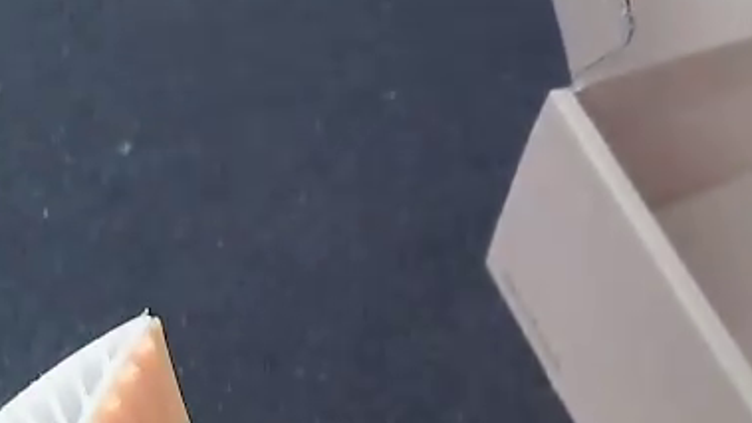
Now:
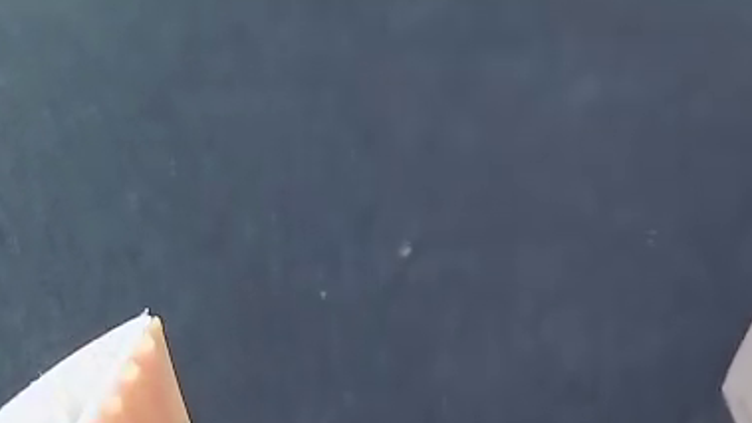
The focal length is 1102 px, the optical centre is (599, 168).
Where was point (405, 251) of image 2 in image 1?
[127, 146]
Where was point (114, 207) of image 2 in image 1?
out of view
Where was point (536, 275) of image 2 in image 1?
[267, 152]
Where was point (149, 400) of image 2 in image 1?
on the gripper
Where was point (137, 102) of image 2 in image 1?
out of view
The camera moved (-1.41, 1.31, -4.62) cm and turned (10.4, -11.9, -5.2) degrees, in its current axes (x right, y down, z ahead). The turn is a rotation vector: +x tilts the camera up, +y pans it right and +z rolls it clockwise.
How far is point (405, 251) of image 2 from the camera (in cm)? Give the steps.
In image 1: (127, 146)
Lens distortion: too large to triangulate
Estimated depth ≈ 39.2 cm
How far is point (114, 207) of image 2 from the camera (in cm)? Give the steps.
In image 1: out of view, so can't triangulate
Estimated depth ≈ 37.5 cm
